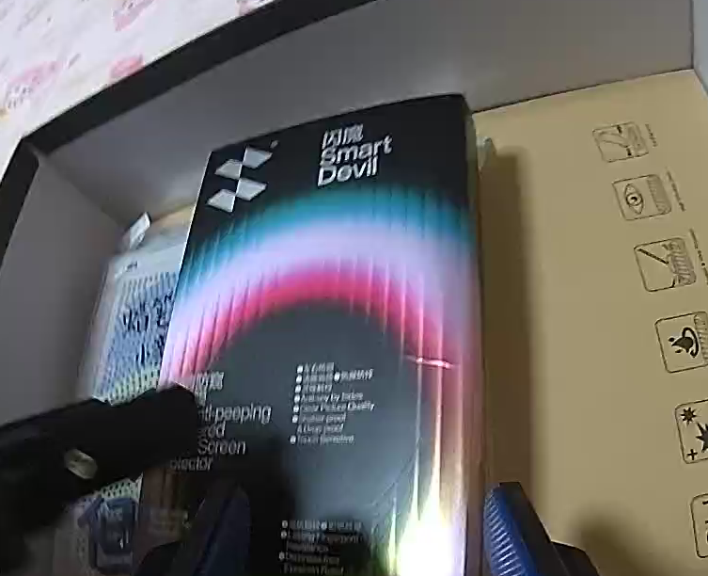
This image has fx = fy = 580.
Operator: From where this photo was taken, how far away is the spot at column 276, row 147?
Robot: That's 0.21 m.
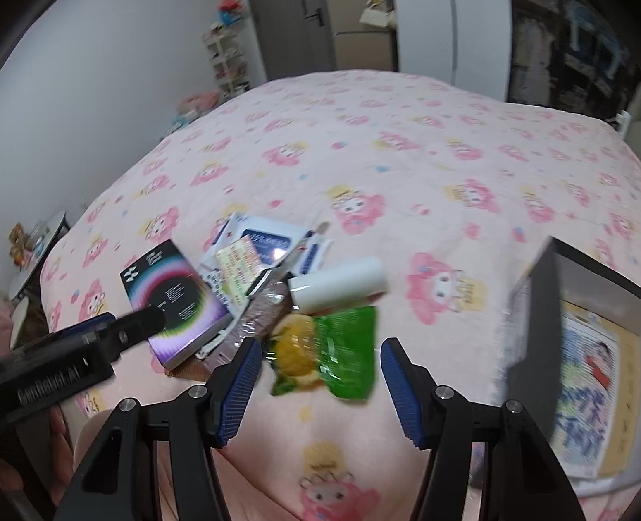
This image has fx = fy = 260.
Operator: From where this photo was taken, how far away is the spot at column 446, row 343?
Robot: That's 0.22 m.
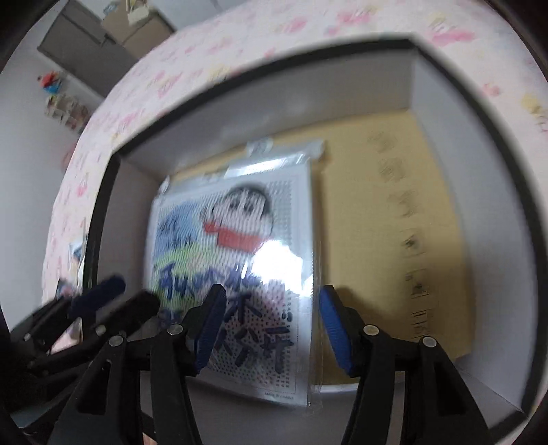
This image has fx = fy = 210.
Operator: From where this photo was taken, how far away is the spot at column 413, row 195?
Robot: That's 0.14 m.
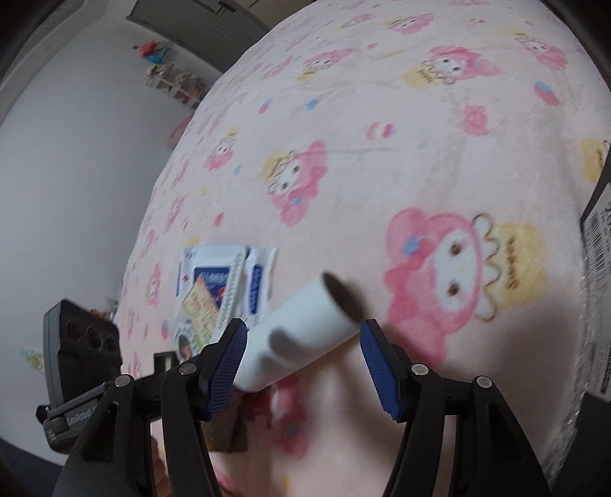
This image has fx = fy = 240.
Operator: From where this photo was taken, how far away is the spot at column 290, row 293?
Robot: That's 0.18 m.
